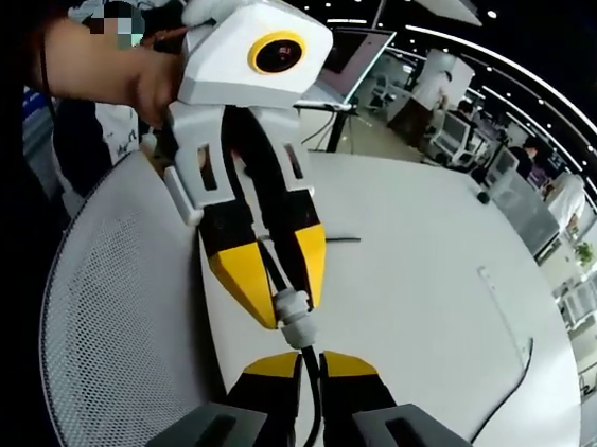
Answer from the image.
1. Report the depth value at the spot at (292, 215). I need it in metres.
Somewhere near 0.125 m.
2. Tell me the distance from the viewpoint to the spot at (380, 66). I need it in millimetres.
Close to 3632 mm.
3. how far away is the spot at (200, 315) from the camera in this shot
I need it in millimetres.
267 mm.
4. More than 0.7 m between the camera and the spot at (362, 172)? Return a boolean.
false
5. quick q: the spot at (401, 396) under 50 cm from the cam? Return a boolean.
true
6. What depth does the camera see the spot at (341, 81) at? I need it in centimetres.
Maybe 48.2 cm.
